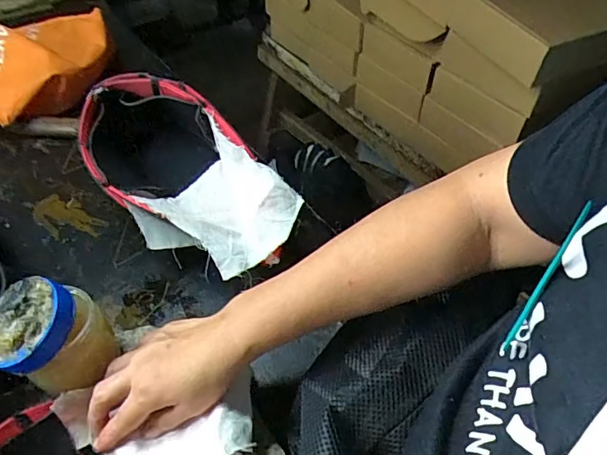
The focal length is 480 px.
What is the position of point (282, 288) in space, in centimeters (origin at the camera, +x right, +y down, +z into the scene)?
(-1.6, 4.7, 37.3)

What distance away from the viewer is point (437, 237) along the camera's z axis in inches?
13.36

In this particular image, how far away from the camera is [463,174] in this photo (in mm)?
349

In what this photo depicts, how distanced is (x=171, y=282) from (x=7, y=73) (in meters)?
0.456

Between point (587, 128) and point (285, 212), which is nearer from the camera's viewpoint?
point (587, 128)

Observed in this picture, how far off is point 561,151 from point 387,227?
0.125m

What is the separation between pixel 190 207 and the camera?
0.540 m

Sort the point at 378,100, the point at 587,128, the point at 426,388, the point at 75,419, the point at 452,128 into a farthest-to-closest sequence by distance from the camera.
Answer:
the point at 378,100, the point at 452,128, the point at 75,419, the point at 426,388, the point at 587,128

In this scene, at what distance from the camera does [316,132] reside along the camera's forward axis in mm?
1571

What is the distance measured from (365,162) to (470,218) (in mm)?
1346

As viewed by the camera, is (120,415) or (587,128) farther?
(120,415)

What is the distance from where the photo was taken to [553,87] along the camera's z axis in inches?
29.19

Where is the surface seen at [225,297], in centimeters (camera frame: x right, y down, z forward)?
(-8.7, 7.8, 53.9)

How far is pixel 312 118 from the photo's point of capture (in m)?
1.586

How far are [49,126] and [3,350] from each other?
1.537 feet

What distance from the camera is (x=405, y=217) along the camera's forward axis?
0.353 metres

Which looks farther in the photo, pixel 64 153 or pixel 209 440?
pixel 64 153

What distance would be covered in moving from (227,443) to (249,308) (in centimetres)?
9.9

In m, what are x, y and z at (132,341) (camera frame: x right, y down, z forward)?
(-0.168, 0.112, 0.474)

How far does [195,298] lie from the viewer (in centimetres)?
53.2

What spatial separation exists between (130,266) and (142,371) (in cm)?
20.5

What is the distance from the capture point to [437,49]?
0.873 meters

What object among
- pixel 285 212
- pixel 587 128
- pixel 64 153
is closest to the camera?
pixel 587 128
